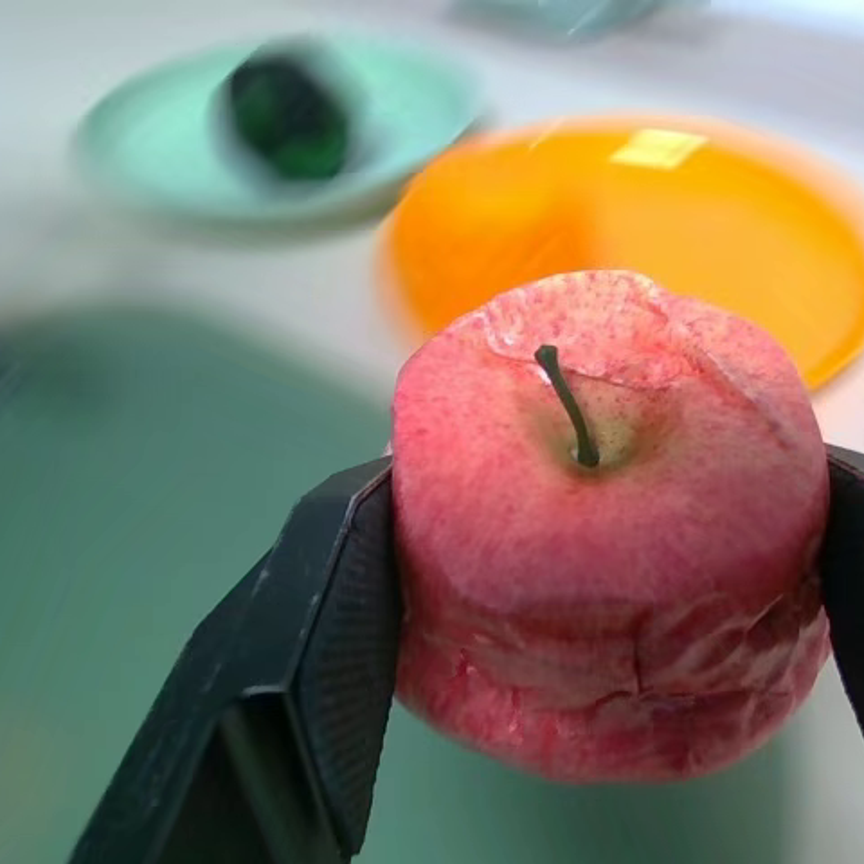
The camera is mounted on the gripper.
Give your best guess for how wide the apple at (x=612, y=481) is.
2.0 in

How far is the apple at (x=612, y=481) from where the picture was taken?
3.2 in

